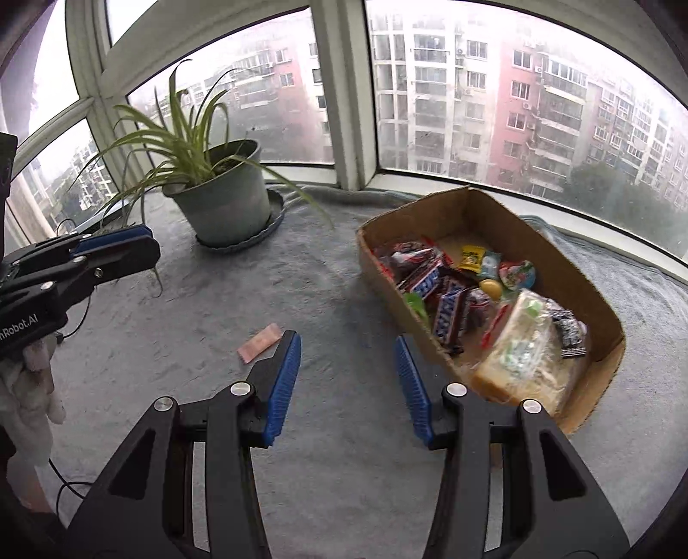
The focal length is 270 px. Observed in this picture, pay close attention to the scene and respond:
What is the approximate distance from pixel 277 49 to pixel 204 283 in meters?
0.371

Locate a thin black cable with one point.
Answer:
(66, 484)

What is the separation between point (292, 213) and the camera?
0.393 m

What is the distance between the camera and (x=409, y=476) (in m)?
0.155

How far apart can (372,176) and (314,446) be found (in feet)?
1.234

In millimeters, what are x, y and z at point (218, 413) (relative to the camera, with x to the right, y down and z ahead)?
(-37, 41, 62)

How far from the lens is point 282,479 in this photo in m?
0.161

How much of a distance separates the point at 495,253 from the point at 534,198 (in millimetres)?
155

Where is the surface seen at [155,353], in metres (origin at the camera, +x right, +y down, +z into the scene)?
(-0.230, 0.099, 0.249)

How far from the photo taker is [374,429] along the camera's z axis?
186 mm

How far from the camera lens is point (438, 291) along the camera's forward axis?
22.3 cm

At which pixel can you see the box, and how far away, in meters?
(538, 241), 0.226 meters

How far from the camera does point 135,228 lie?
4.61 inches

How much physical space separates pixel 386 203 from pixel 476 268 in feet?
0.561

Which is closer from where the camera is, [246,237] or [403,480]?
[403,480]

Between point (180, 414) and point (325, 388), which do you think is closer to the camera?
point (180, 414)

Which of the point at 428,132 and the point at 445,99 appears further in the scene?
the point at 428,132

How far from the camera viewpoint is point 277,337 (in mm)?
252

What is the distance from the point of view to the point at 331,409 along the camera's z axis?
0.662 feet

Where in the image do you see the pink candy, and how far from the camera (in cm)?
(260, 344), 24.8 cm
